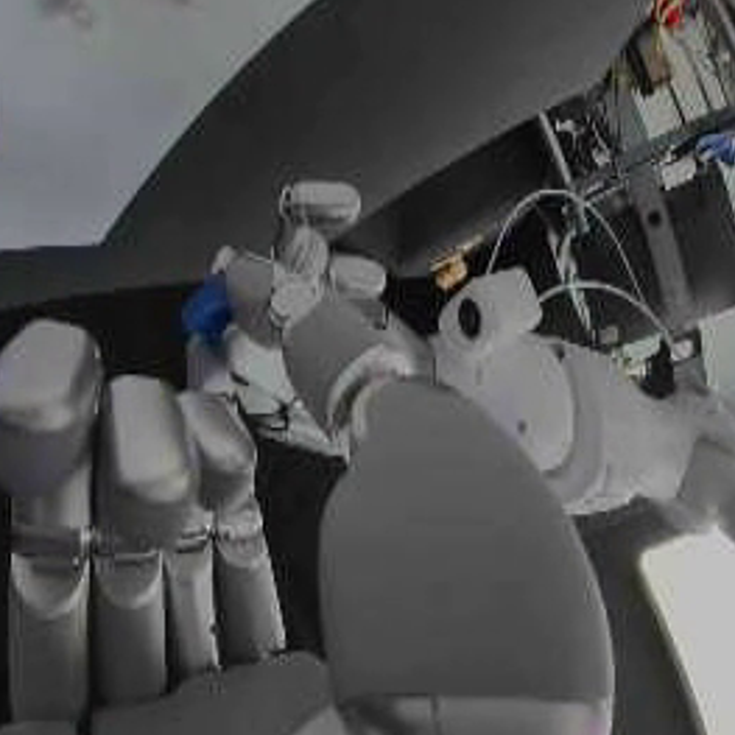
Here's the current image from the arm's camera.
**Question:** Checking: how far is pixel (x=71, y=48) from my camera right now in mm?
**Answer:** roughly 109 millimetres

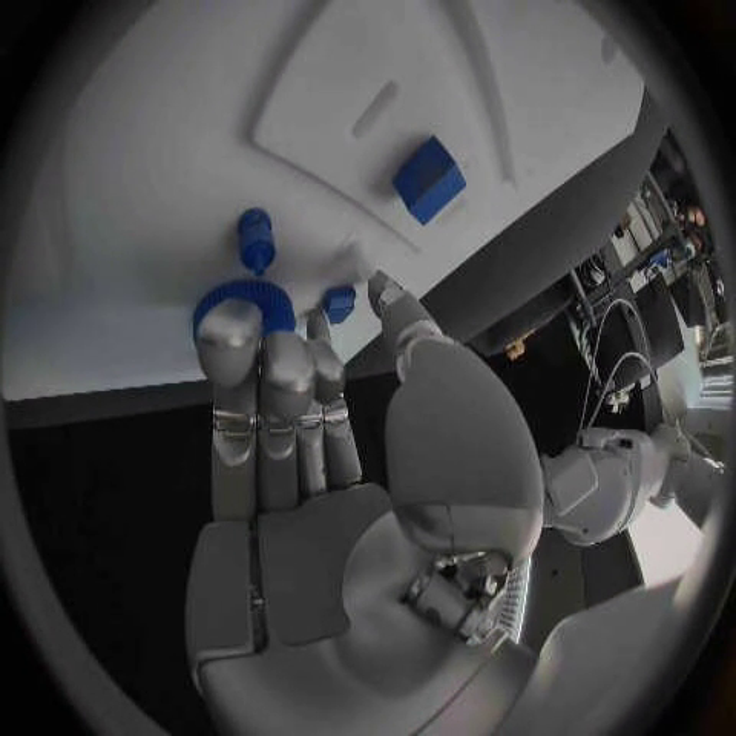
**Question:** Checking: how far is pixel (x=371, y=169) from my camera right now in mm?
**Answer:** roughly 66 millimetres

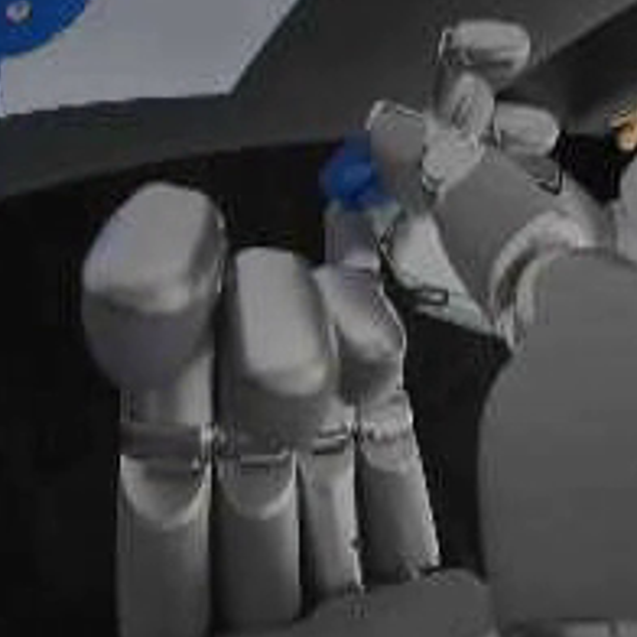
**Question:** Checking: how far is pixel (x=482, y=1) from my camera right now in mm?
**Answer:** roughly 332 millimetres

